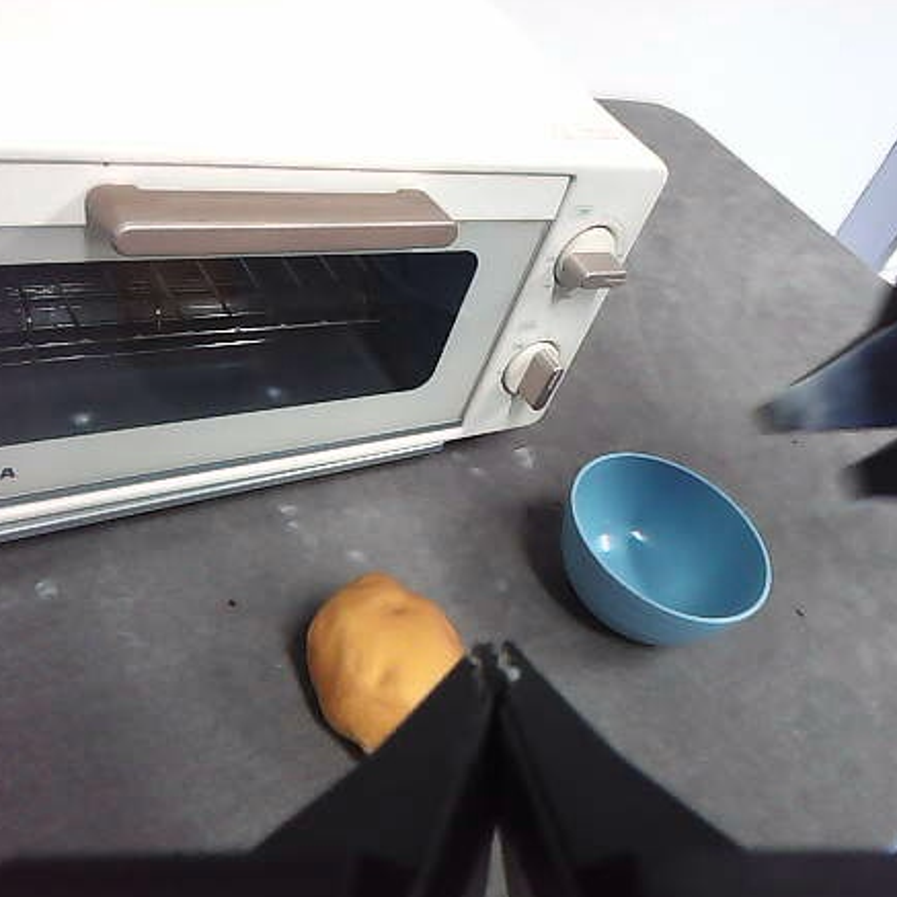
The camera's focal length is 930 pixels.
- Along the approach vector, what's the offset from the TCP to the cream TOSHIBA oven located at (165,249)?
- 21 centimetres
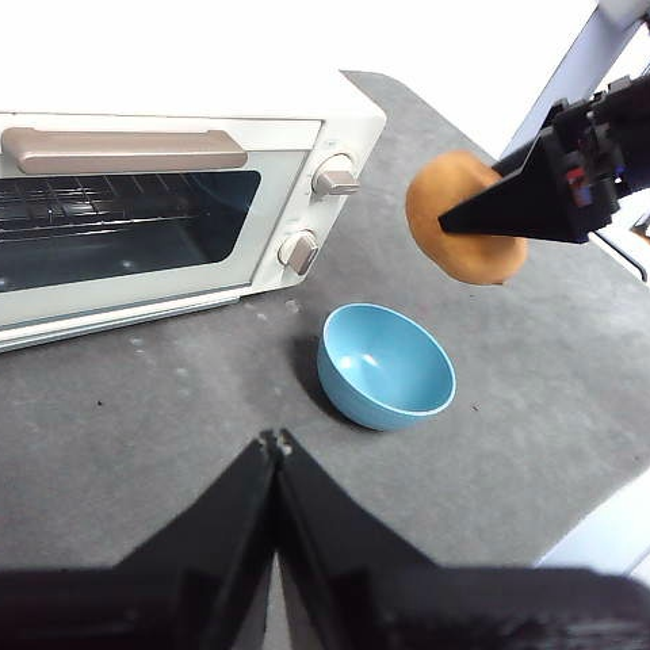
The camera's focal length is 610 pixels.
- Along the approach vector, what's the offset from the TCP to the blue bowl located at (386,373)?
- 40 centimetres
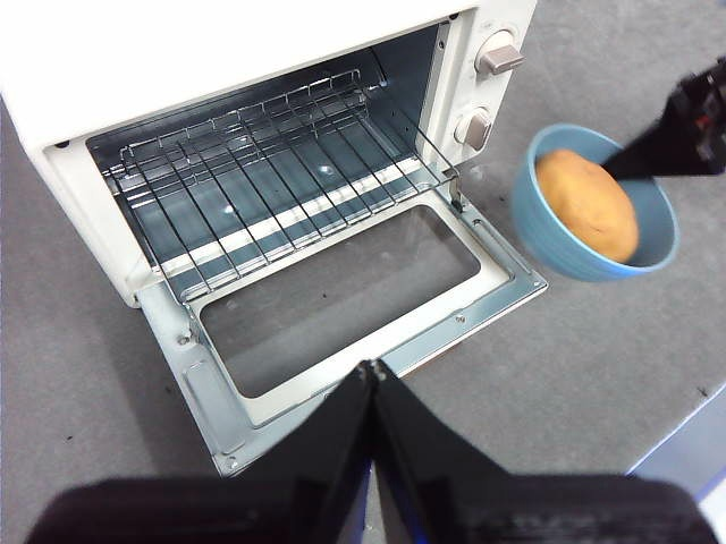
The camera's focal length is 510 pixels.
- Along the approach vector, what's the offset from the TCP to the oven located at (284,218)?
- 34 centimetres
